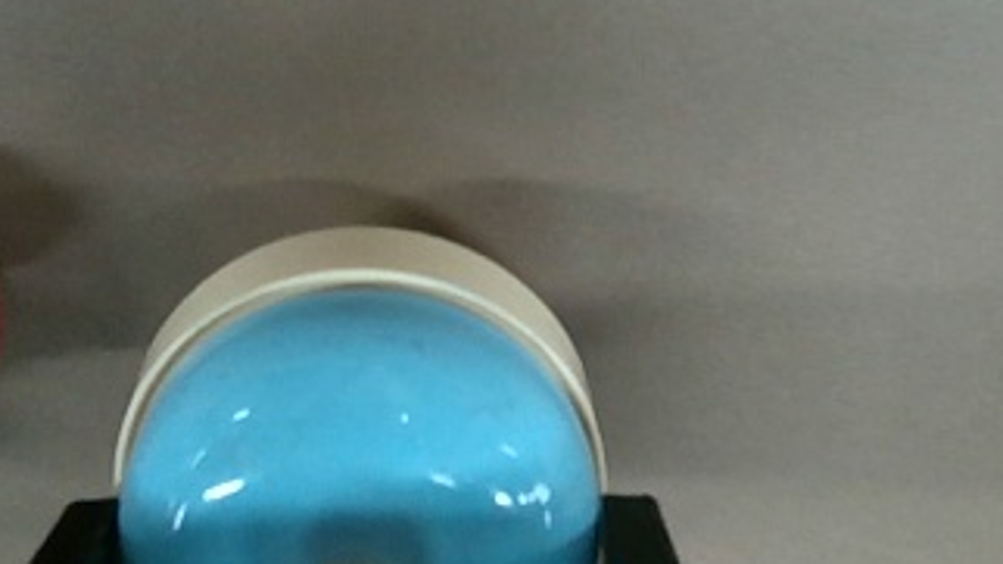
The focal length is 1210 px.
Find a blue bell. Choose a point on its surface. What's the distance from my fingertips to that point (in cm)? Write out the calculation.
Where the fingertips would meet: at (360, 550), depth ≈ 16.4 cm
Blue bell: at (362, 531), depth ≈ 12.5 cm
Ahead = object depth - fingertip depth = 12.5 - 16.4 = -3.9 cm
Right of the fingertips ≈ 0.3 cm
Down from the fingertips ≈ -1.6 cm
Straight-line distance = sqrt(ahead^2 + right^2 + down^2) = sqrt((-3.9)^2 + 0.3^2 + (-1.6)^2) = 4.2 cm
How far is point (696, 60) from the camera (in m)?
0.173
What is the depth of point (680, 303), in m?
0.184
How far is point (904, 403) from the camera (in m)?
0.188
